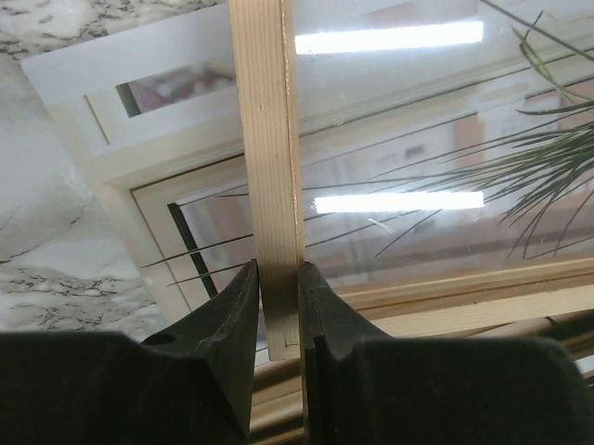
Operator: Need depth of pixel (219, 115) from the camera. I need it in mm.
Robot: Roughly 152 mm from the viewpoint.
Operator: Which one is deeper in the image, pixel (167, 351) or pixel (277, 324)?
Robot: The more distant is pixel (277, 324).
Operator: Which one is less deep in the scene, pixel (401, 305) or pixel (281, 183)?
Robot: It looks like pixel (281, 183) is nearer.
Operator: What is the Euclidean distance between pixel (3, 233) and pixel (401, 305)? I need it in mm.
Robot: Roughly 190 mm in a straight line.
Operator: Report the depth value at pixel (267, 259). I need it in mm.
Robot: Close to 140 mm.
